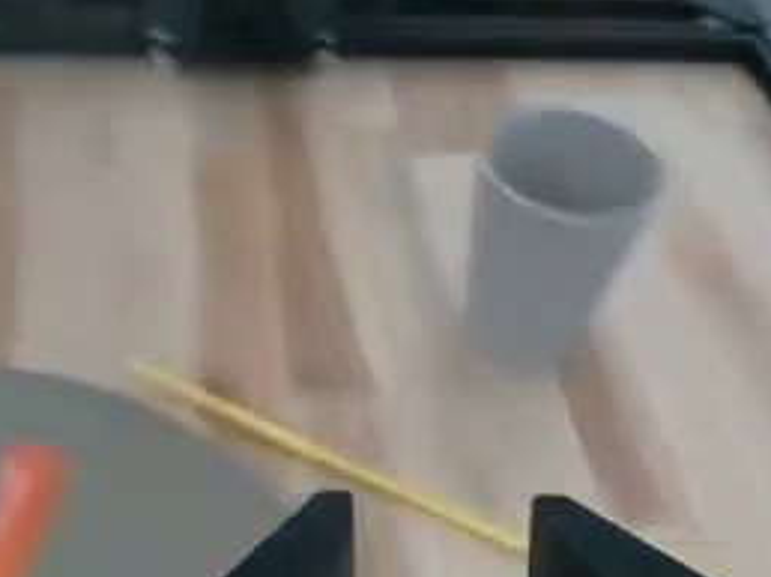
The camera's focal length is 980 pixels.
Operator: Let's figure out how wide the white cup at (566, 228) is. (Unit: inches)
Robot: 2.7
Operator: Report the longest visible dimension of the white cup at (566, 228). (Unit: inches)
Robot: 4.8
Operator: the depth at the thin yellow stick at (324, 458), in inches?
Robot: 16.9
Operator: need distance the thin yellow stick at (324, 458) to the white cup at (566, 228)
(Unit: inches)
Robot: 5.6
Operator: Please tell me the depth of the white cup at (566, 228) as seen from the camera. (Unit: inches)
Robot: 16.1
